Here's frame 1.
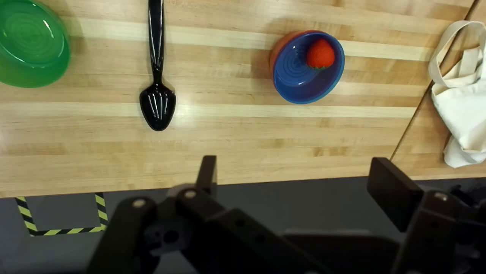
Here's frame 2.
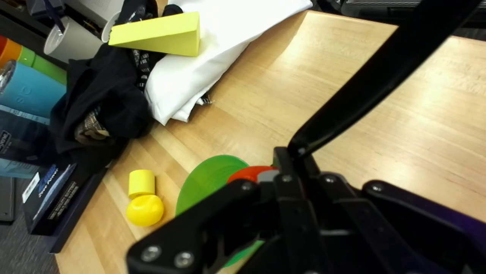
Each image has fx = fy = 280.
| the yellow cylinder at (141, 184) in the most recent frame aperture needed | 38 millimeters |
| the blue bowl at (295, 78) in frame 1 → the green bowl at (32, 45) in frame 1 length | 399 millimeters |
